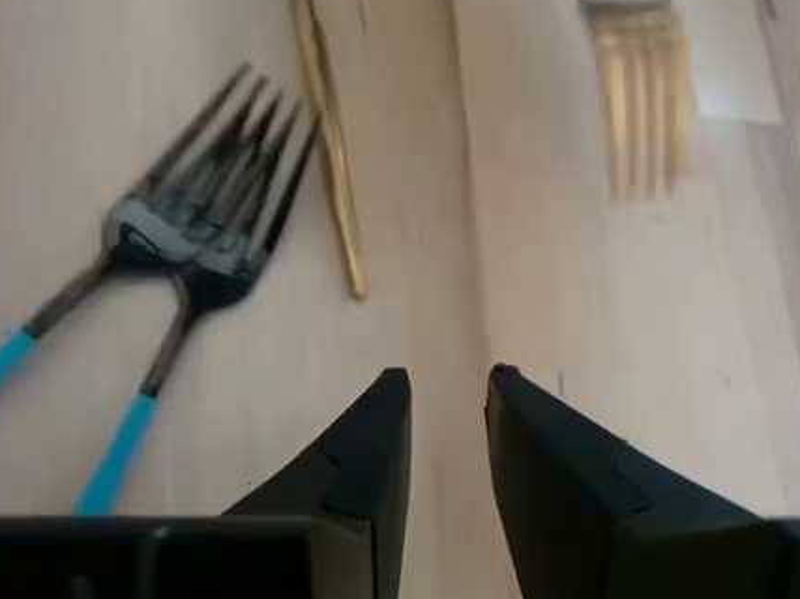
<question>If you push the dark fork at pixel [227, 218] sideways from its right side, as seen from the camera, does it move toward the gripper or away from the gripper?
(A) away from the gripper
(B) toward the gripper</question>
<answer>A</answer>
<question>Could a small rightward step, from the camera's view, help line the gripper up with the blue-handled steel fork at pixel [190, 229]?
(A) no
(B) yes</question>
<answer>A</answer>
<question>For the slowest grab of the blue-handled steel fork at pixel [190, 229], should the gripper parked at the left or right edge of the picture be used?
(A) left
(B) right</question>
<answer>B</answer>
